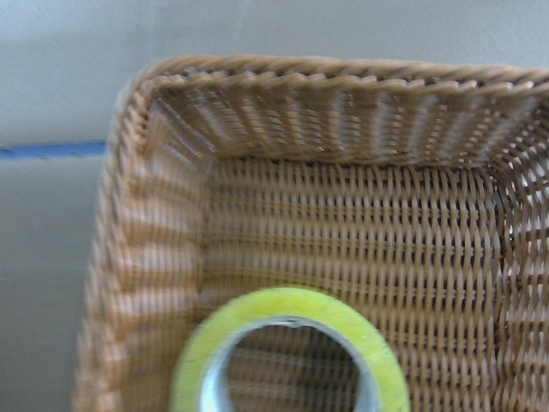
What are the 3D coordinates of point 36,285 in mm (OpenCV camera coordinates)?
(-155, 50, 260)

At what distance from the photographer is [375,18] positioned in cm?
26.2

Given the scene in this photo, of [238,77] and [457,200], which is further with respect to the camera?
[457,200]

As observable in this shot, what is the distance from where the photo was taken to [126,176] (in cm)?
19.9

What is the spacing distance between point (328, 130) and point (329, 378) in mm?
140

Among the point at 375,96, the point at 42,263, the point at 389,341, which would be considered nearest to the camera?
the point at 375,96

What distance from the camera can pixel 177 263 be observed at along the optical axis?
235mm

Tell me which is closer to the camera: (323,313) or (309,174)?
(323,313)

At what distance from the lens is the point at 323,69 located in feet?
0.620

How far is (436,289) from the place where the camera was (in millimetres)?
227

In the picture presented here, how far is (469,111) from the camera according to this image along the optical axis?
0.635 ft

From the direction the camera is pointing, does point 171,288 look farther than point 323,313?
Yes

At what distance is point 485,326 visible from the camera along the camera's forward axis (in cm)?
22.3

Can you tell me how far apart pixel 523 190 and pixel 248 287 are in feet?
0.536

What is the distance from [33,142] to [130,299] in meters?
0.147

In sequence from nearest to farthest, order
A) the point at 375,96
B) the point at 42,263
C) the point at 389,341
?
the point at 375,96, the point at 389,341, the point at 42,263

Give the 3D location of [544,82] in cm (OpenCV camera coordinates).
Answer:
(12.1, -5.6, 17.8)

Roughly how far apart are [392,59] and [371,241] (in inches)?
4.68

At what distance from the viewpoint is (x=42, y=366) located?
0.252 metres

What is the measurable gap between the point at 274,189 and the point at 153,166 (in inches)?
2.88

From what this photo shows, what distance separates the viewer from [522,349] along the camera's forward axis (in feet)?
0.677

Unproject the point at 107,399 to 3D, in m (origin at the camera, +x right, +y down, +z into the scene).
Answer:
(-0.083, 0.094, 0.197)

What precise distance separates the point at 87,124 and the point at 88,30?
0.227ft
